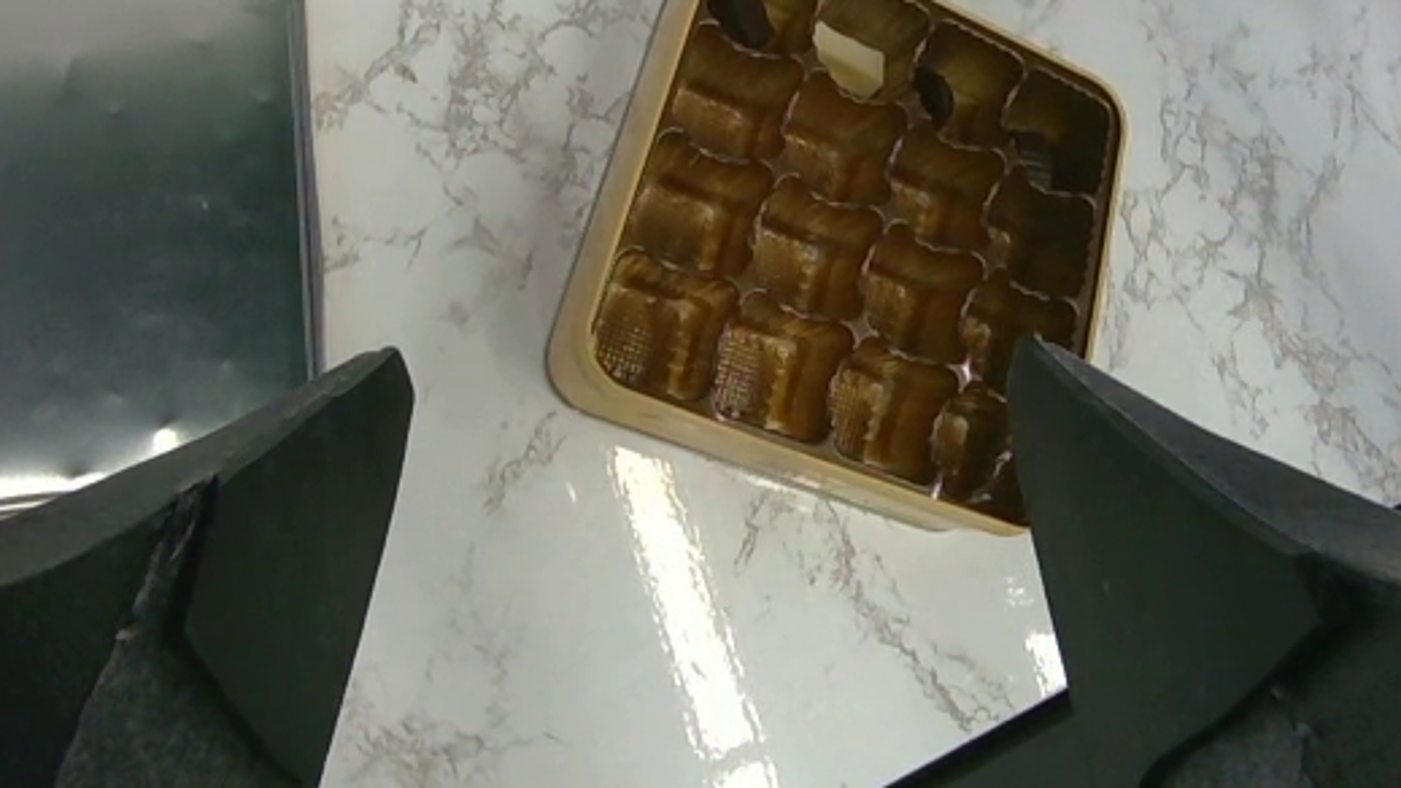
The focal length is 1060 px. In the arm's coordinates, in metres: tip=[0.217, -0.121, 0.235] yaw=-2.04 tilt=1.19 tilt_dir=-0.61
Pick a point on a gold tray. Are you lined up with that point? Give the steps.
Gold tray: pixel (816, 263)
Going straight down, the gripper lands at: (484, 473)
Error right in the picture ≈ 0.114 m
Error up in the picture ≈ 0.077 m
Picture right, in the arm's axes = (cos(yaw), sin(yaw)) = (cos(-2.04), sin(-2.04)) = (-0.452, -0.892)
Picture up, in the arm's axes = (-sin(yaw), cos(yaw)) = (0.892, -0.452)
Move = error right · picture right + error up · picture up = 0.114 · (-0.452, -0.892) + 0.077 · (0.892, -0.452) = (0.017, -0.136) m
Goal = tip + move = (0.217, -0.121) + (0.017, -0.136) = (0.234, -0.257) m
Distance to move = √(0.017² + (-0.136)²) = 0.137 m
Lined up (within 0.02 m)? 0.137 ≥ 0.02, so no
